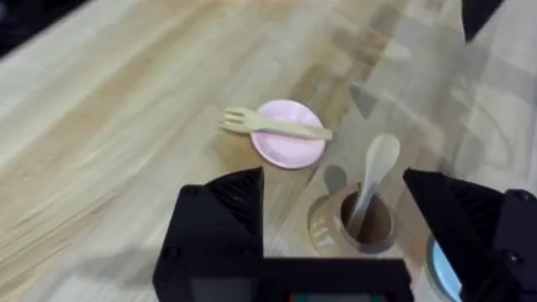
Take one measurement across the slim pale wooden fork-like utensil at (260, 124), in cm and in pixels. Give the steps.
Actual span ≈ 11.3 cm
Endpoints: (223, 116), (329, 140)
Span in pixels = √((329 - 223)² + (140 - 116)²) = 109 px
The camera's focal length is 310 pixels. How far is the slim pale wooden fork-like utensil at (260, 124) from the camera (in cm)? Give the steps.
Depth = focal length · actual span / span in pixels = 310 · 11.3 / 109 = 32.1 cm
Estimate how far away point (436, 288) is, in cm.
29.1
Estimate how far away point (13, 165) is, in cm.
26.3
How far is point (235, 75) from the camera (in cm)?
34.8
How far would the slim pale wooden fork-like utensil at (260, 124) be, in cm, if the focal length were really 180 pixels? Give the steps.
Depth = focal length · actual span / span in pixels = 180 · 11.3 / 109 = 18.7 cm
